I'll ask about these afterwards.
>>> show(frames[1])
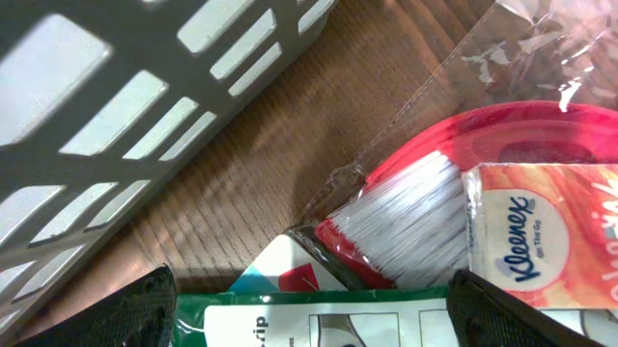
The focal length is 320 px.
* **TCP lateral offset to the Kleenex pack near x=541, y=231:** 0.08 meters to the right.
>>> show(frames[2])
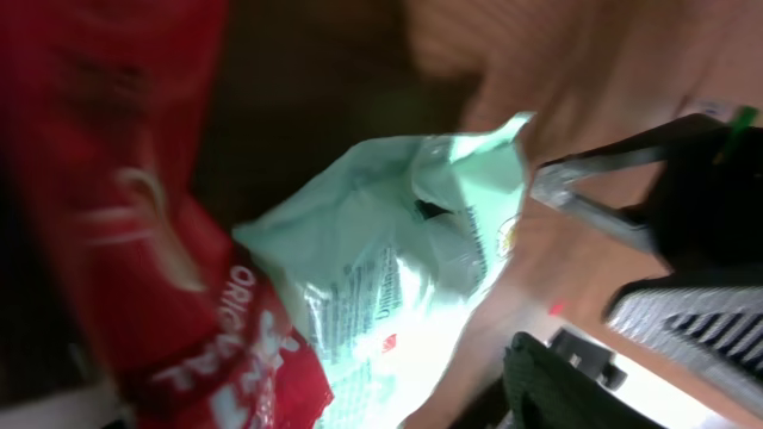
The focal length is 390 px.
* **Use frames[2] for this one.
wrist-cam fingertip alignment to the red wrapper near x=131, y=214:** 0.04 meters to the left, 0.05 meters up.
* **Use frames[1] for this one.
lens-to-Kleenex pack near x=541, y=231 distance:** 0.11 meters.
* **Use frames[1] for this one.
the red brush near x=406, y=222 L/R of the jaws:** Right.
